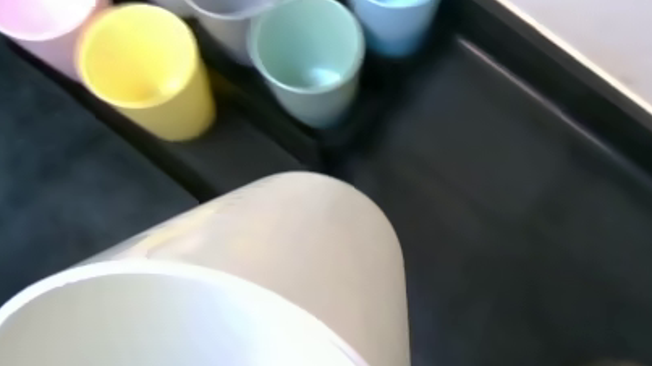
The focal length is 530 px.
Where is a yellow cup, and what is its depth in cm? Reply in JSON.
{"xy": [138, 59], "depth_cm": 37.1}
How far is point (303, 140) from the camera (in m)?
0.408
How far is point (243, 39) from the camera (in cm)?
37.1
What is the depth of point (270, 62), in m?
0.358
